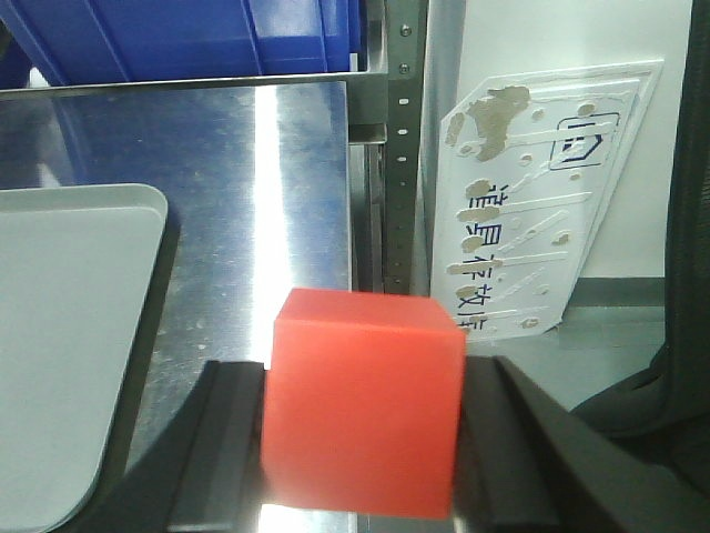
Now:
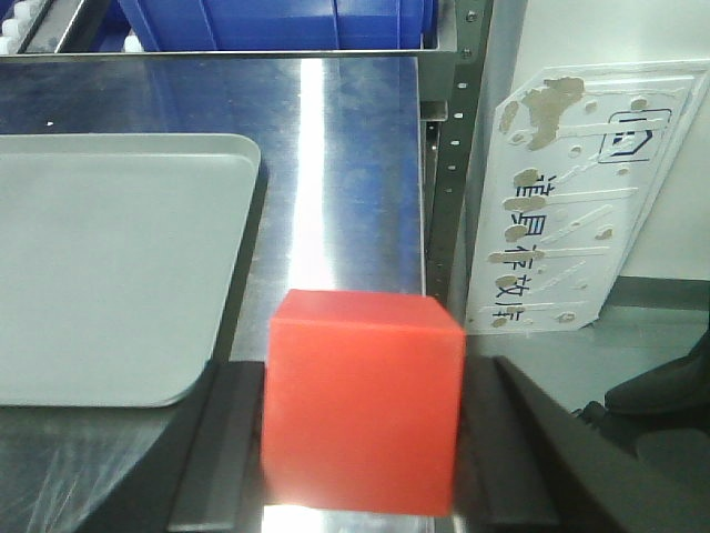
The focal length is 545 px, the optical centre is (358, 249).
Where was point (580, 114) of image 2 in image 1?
[528, 123]
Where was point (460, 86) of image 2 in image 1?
[402, 102]
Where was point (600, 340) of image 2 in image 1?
[565, 343]
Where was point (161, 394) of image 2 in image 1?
[45, 513]
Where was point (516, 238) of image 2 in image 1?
[473, 248]
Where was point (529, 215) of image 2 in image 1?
[484, 226]
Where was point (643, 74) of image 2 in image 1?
[589, 79]
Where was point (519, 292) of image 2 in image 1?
[481, 301]
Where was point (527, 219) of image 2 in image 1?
[483, 229]
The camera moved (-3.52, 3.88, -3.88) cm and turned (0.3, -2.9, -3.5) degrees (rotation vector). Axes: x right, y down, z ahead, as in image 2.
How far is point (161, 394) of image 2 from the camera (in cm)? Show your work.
Same point in image 1: (45, 513)
Lens distortion: small
Corrected for the turn = (45, 513) rotated by (-0.3, 2.9, 3.5) degrees = (65, 491)
Disparity in y = 491 - 394 = 97 px
Pixels from centre = 491 - 249 = 242 px
Depth = (focal length * move down - pixels from centre * move ahead) / disparity = (545 * 3.88 - 242 * (-3.88)) / 97 = (2114.6 - (-938.96)) / 97 = 3053.56 / 97 = 31.5 cm
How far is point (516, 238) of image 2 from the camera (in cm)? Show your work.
Same point in image 1: (473, 248)
Lens distortion: small
Corrected for the turn = (473, 248) rotated by (-0.3, 2.9, 3.5) degrees = (502, 259)
Disparity in y = 259 - 238 = 21 px
Pixels from centre = 259 - 249 = 10 px
Depth = (focal length * move down - pixels from centre * move ahead) / disparity = (545 * 3.88 - 10 * (-3.88)) / 21 = (2114.6 - (-38.8)) / 21 = 2153.4 / 21 = 102.5 cm
